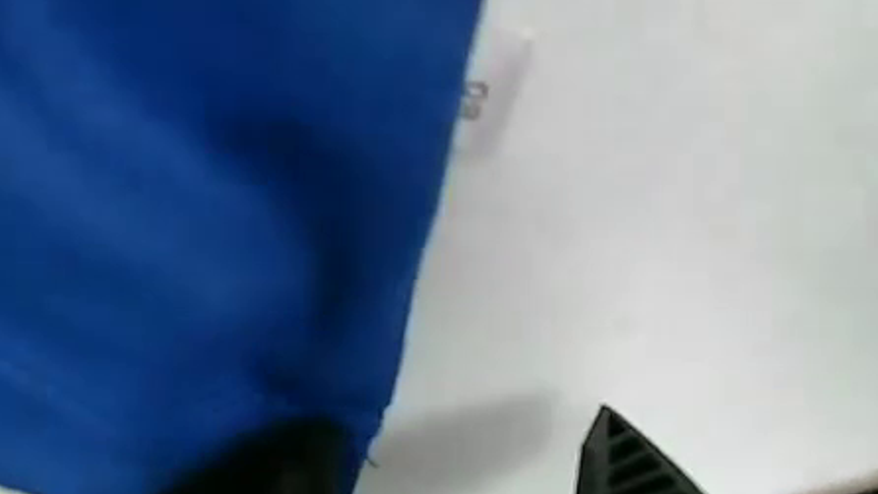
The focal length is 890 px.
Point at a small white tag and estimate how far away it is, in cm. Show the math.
Pixel: (504, 46)
Endpoints: (472, 157), (509, 26)
Apparent span = sqrt((509 - 472)**2 + (157 - 26)**2) = 136 px
Real span ~ 1.6 cm
Depth = focal length * real span / apparent span = 890 * 1.6 / 136 = 10.5 cm
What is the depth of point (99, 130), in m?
0.096
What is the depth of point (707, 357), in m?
0.134
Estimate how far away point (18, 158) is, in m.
0.096
